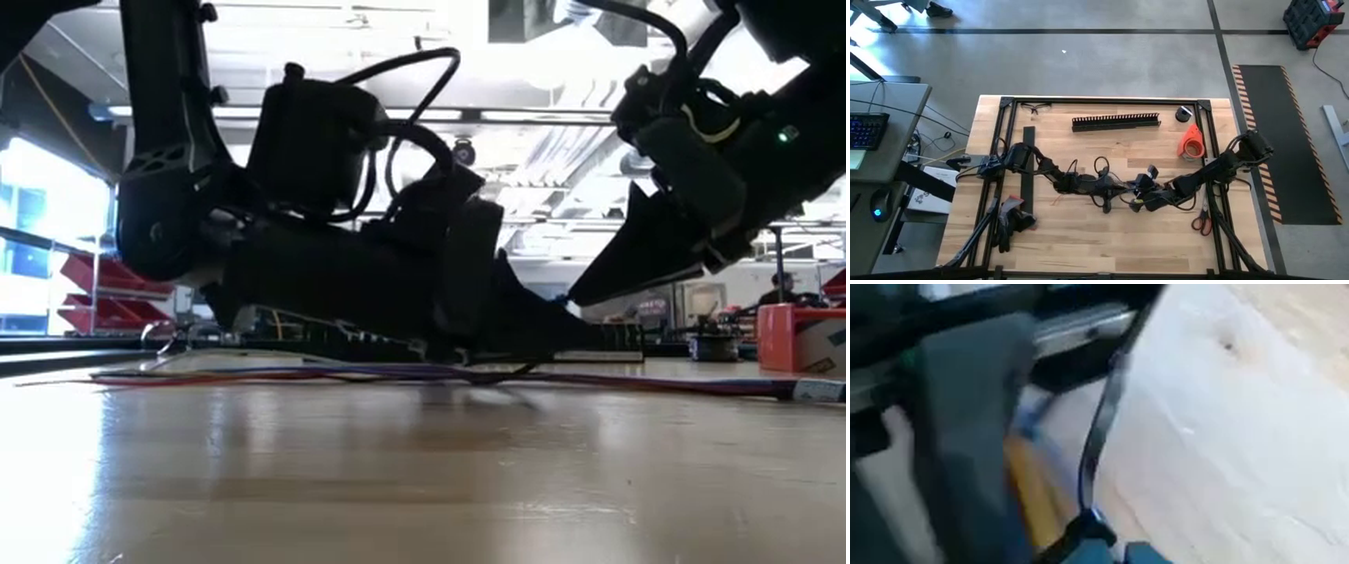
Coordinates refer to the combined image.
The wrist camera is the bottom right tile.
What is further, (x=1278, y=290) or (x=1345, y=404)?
(x=1278, y=290)

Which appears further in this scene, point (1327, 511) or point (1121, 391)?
point (1121, 391)

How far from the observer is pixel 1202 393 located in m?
0.21

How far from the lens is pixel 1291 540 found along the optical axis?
0.576 feet

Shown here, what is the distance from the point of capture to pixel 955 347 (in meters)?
0.13

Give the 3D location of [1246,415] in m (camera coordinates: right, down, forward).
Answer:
(0.049, -0.002, 0.206)

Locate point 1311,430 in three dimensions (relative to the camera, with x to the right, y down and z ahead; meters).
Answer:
(0.070, 0.002, 0.203)

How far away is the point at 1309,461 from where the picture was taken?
0.20 meters

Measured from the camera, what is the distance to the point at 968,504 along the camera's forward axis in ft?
0.41

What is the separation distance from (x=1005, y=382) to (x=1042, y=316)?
1.12 inches

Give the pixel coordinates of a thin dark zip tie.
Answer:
[1103,437]

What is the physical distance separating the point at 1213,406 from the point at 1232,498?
0.04 metres

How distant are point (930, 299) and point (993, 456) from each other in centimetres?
4.1

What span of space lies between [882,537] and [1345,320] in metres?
0.20

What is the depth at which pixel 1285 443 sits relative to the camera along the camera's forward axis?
0.20 meters

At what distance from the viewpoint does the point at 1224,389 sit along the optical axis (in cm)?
21.3

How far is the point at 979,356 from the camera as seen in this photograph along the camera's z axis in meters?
0.13
